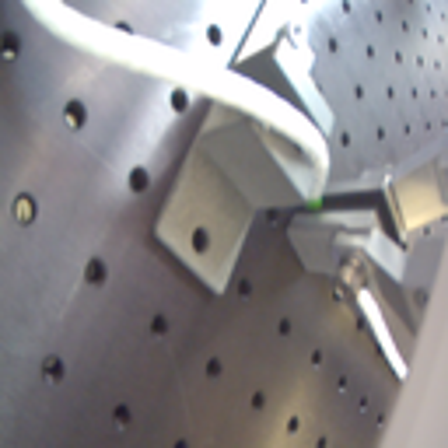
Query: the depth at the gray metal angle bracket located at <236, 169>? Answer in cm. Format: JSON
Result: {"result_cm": 11.7}
